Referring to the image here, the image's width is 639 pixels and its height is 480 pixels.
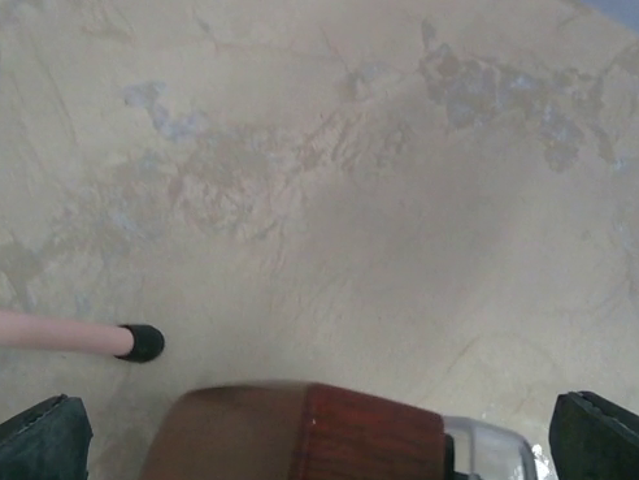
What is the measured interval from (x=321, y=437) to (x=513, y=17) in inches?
19.40

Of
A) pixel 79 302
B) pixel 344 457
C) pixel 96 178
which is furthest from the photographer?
pixel 96 178

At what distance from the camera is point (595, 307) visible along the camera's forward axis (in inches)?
13.45

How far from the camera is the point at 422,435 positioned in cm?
8.3

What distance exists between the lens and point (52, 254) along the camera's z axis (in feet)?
0.930

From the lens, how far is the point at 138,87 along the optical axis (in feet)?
1.144

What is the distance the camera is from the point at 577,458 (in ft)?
0.284

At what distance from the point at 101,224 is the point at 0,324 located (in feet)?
0.415

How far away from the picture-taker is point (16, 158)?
1.004 ft

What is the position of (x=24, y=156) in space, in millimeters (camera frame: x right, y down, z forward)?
(-182, -51, 307)

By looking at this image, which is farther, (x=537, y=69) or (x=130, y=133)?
(x=537, y=69)

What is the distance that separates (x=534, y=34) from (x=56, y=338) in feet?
1.515

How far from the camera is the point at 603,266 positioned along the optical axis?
14.12 inches

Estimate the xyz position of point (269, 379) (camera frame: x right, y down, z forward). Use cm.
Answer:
(-2.7, 7.6, 27.6)

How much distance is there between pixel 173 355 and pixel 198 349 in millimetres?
13

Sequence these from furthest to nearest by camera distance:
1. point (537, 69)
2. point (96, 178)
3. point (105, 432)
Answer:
1. point (537, 69)
2. point (96, 178)
3. point (105, 432)

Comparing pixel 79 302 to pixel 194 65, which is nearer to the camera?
pixel 79 302

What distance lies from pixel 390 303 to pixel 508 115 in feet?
0.662

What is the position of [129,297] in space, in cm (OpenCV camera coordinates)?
(-10.6, 3.2, 28.1)

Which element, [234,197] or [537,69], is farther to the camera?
[537,69]

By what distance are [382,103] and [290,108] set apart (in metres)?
0.072

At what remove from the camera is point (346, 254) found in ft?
1.055

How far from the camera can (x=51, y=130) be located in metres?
0.320
